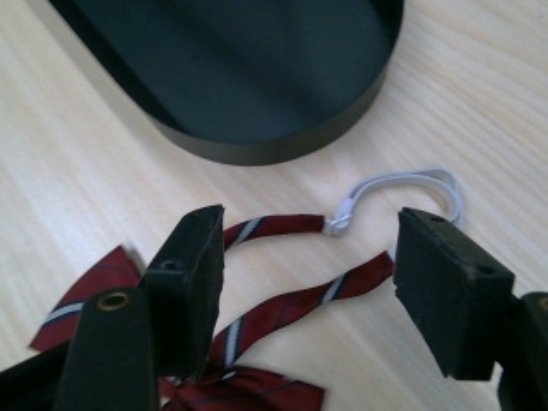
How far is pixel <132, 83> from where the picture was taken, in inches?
8.5 in

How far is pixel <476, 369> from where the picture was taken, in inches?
2.9 in

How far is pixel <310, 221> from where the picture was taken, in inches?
7.1 in

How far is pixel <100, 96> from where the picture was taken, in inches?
8.5 in

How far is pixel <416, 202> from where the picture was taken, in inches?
7.3 in

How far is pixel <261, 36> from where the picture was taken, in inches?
8.5 in

